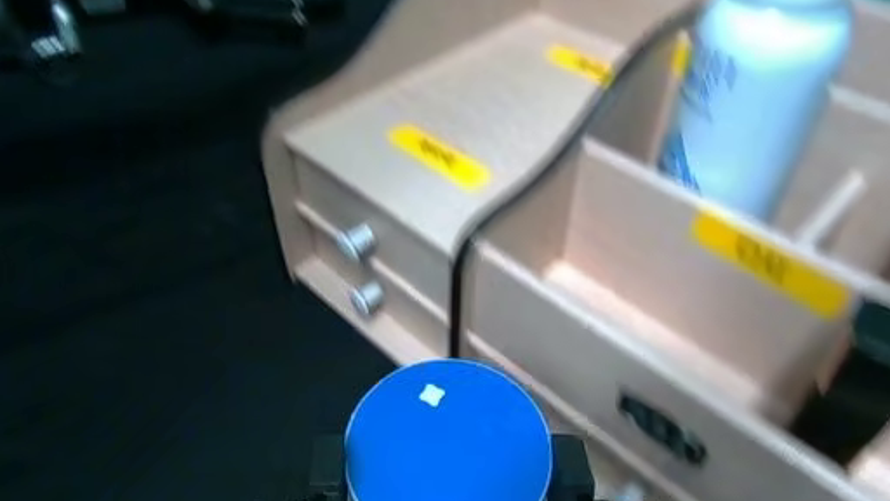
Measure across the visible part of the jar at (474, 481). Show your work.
Physical size: about 4.4 cm
Endpoints: (346, 481), (550, 481)
Size in the image = 550 - 346 = 204 px
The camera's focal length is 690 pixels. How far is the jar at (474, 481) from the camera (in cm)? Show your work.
Distance = focal length * physical size / size in the image = 690 * 4.4 / 204 = 14.9 cm
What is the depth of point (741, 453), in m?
0.186
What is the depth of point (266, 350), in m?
0.314
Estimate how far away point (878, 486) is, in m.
0.216
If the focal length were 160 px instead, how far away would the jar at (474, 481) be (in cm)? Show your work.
Distance = focal length * physical size / size in the image = 160 * 4.4 / 204 = 3.5 cm
